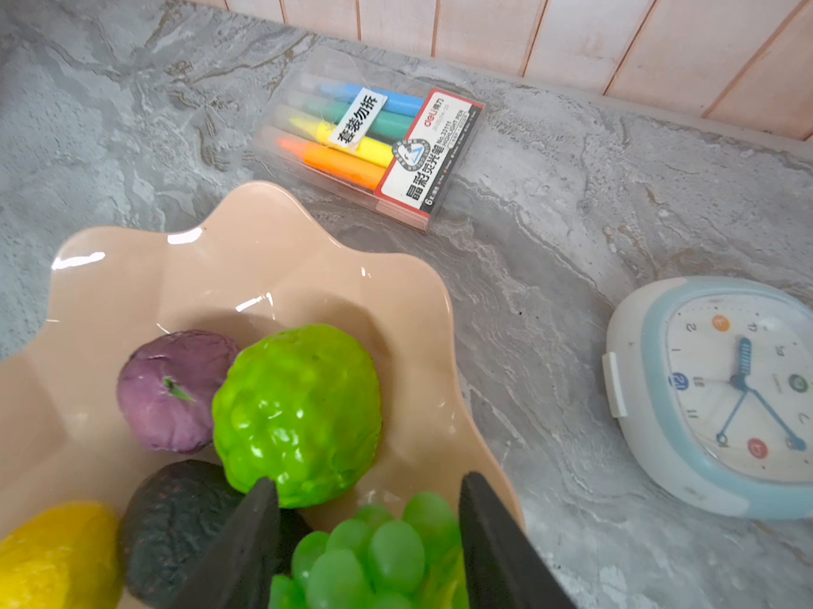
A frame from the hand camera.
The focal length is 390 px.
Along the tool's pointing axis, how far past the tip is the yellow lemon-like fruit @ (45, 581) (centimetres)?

That'd be 2.0 centimetres.

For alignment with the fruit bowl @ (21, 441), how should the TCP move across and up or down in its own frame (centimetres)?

To center the fruit bowl @ (21, 441) on the tool axis, the gripper moves 16.5 centimetres to the left and 6.7 centimetres down.

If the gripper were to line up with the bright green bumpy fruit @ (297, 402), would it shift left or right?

Left, as far as I can tell.

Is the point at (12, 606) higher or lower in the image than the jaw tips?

In the image, the point at (12, 606) appears lower than the jaw tips.

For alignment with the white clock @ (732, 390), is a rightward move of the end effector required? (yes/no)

Yes.

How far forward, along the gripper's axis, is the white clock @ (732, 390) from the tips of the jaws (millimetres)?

Around 73 millimetres to go.

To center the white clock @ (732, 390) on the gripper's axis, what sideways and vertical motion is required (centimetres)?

In the tool frame, pointing the fingers straight at the white clock @ (732, 390) calls for a shift of 17.0 centimetres to the right and 3.8 centimetres down.

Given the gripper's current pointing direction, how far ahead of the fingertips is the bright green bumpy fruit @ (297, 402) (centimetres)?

The bright green bumpy fruit @ (297, 402): 5.1 centimetres.

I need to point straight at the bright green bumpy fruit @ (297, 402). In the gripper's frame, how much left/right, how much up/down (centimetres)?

You'd move 2.4 centimetres to the left and 2.1 centimetres down.

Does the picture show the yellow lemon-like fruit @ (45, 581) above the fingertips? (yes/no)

No.

